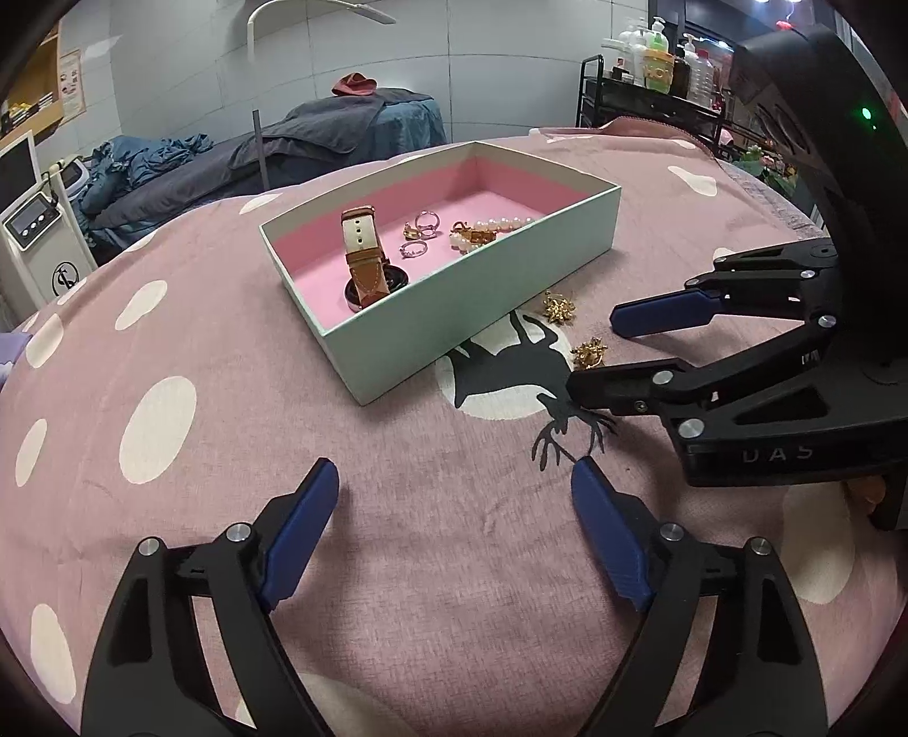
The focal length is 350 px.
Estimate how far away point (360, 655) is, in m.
0.078
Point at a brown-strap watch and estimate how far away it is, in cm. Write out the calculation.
Position in the image: (367, 259)
Edge pixels: (346, 261), (383, 252)
Apparent size = √((383 - 346)² + (261 - 252)²) = 38 px
Real size ≈ 1.9 cm
Depth = focal length · real size / apparent size = 350 · 1.9 / 38 = 17.5 cm
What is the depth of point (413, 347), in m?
0.156
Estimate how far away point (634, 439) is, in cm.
12.9
